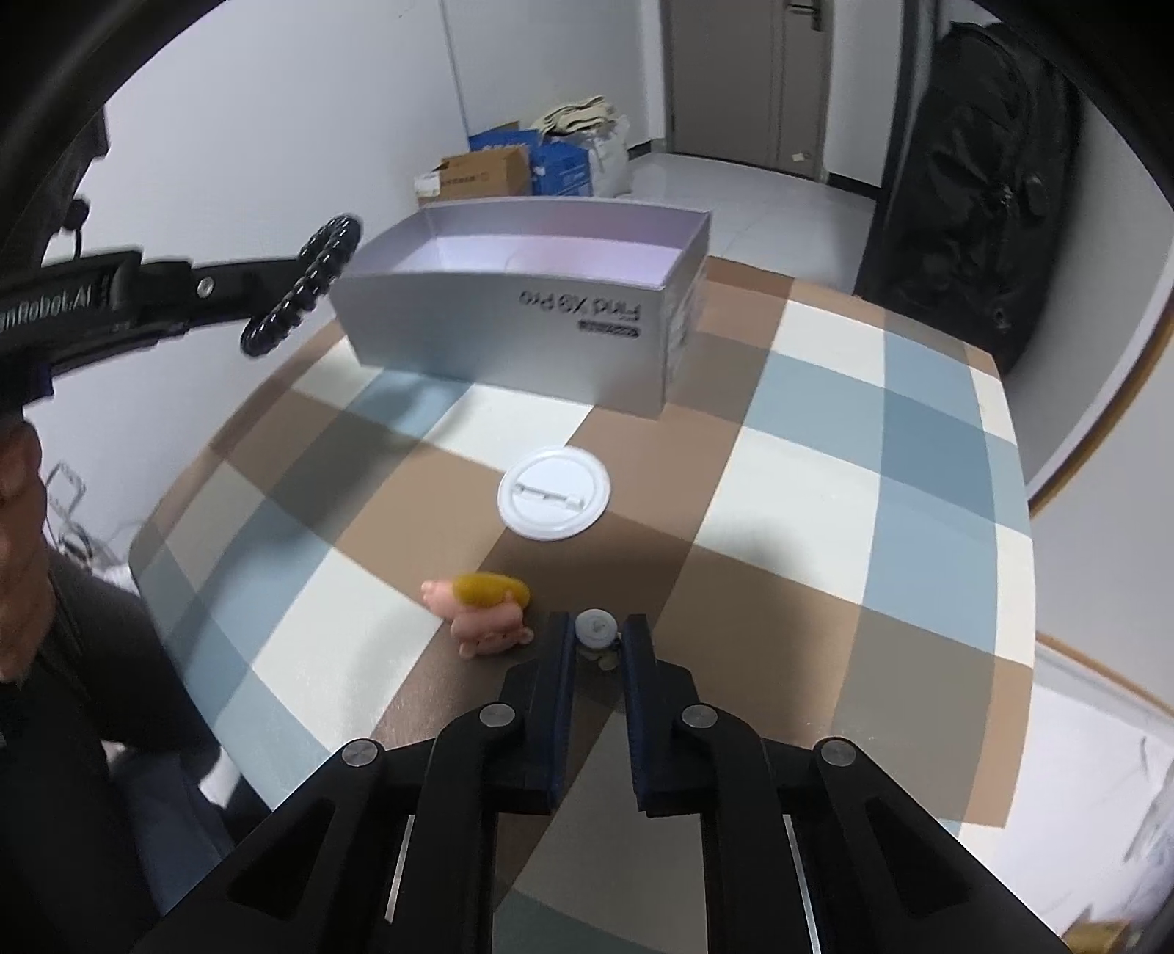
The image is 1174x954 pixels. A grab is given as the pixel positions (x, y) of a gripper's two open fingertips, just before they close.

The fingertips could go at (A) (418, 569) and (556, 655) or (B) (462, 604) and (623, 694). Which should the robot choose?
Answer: A

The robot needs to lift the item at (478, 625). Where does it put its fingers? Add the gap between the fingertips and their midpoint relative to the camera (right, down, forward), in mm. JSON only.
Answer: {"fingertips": [[479, 563], [480, 679]], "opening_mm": 40, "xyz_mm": [-38, 34, 135]}

